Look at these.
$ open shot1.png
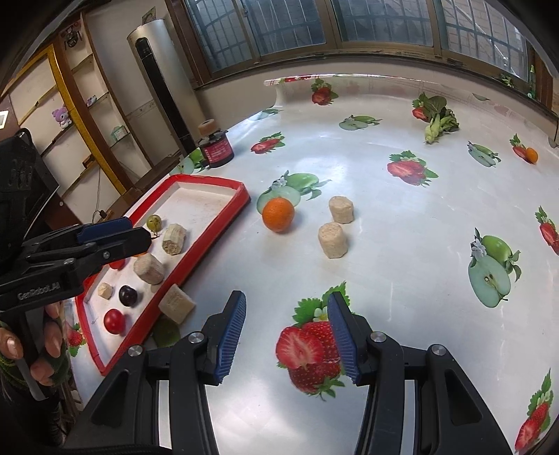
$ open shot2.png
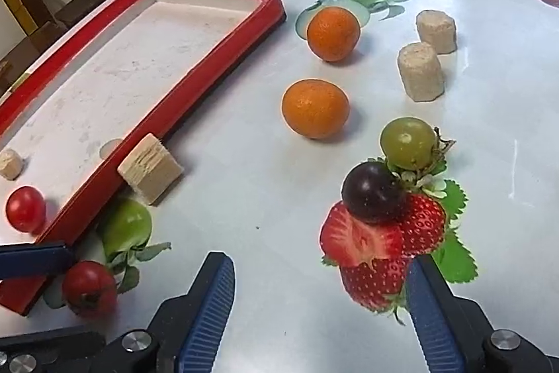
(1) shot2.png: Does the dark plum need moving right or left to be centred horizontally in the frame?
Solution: left
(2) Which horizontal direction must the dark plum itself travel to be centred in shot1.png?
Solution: right
